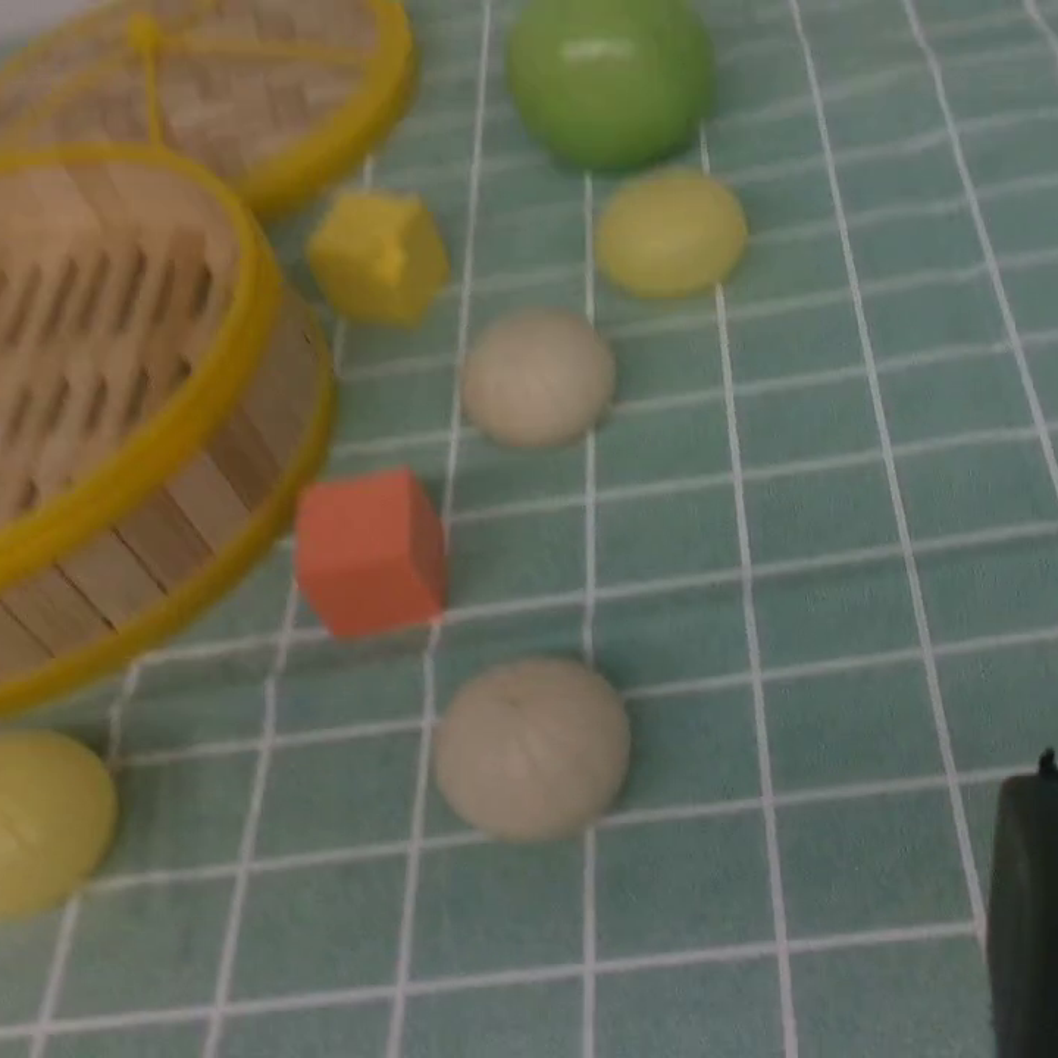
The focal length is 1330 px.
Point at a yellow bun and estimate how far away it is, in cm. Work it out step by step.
Location: (9, 817)
Opposite edges: (7, 733), (7, 919)
Apparent size = 919 - 733 = 186 px
True size: about 4.8 cm
Depth = focal length * true size / apparent size = 1330 * 4.8 / 186 = 34.3 cm
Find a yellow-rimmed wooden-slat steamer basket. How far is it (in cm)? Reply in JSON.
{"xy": [100, 472], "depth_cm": 37.6}
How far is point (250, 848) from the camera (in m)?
0.365
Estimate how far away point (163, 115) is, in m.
0.579
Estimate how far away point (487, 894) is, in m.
0.344
